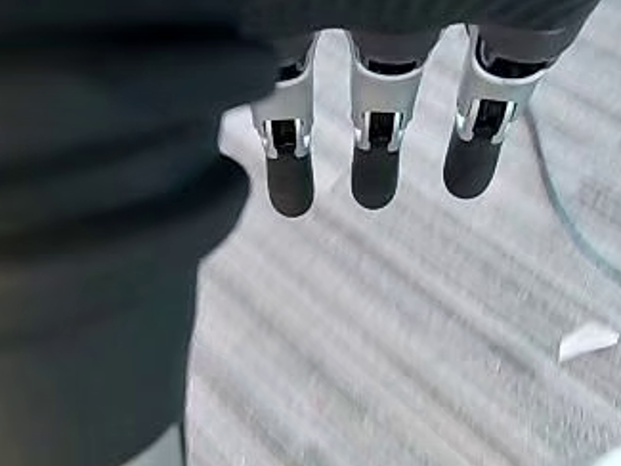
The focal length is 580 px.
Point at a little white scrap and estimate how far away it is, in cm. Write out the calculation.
Pixel: (589, 340)
Edges: (559, 348), (613, 329)
Size in the image = √((613 − 559)² + (348 − 329)²) = 57 px
Real size ≈ 4.9 cm
Distance from the camera = focal length × real size ÷ size in the image = 580 × 4.9 ÷ 57 = 49.9 cm
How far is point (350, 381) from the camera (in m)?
0.573
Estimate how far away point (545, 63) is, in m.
0.136
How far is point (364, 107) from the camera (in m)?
0.168
